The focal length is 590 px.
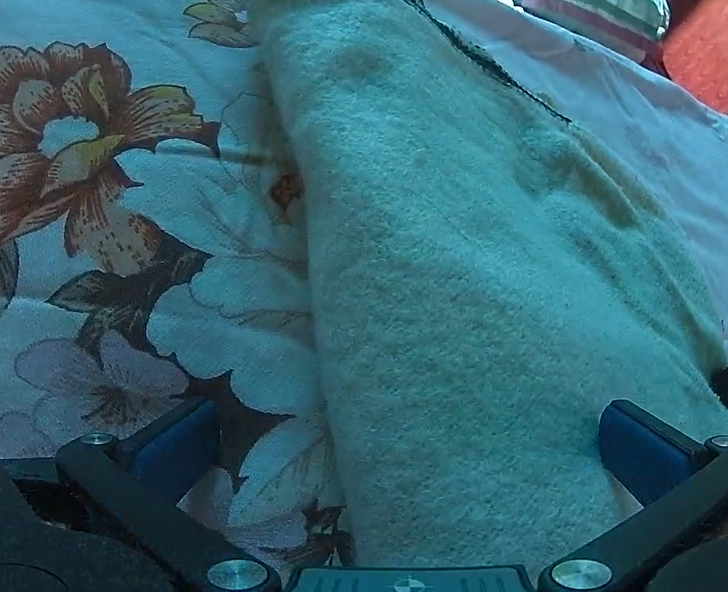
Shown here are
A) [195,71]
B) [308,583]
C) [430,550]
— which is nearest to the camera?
[308,583]

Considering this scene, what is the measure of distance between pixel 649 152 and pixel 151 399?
39.9 centimetres

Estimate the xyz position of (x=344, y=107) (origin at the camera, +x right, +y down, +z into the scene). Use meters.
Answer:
(-0.007, -0.059, 0.179)

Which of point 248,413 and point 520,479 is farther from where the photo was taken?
point 248,413

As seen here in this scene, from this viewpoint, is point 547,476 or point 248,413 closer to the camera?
point 547,476

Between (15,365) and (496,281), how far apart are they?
0.131m

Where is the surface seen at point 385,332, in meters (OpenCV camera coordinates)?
(0.005, 0.009, 0.148)

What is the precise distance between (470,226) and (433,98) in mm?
59

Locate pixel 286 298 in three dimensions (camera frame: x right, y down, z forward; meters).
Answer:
(-0.025, 0.001, 0.187)

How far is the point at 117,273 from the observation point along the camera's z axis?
6.41 inches

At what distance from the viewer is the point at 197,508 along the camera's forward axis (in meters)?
0.143

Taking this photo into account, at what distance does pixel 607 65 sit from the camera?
1.410ft

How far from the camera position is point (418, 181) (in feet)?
0.564

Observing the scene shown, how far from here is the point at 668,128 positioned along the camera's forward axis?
45.6cm

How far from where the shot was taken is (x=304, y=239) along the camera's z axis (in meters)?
0.204

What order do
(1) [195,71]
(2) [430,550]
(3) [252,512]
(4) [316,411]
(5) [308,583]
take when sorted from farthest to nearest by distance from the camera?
(1) [195,71] → (4) [316,411] → (3) [252,512] → (2) [430,550] → (5) [308,583]

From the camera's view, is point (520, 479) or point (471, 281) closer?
point (520, 479)

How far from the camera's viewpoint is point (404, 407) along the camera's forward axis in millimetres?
139

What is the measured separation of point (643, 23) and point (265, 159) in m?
1.406

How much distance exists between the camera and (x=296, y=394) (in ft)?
0.562

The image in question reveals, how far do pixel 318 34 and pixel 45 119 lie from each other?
100 millimetres

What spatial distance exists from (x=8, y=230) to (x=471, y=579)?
0.501 ft

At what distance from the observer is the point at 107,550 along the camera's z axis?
67mm
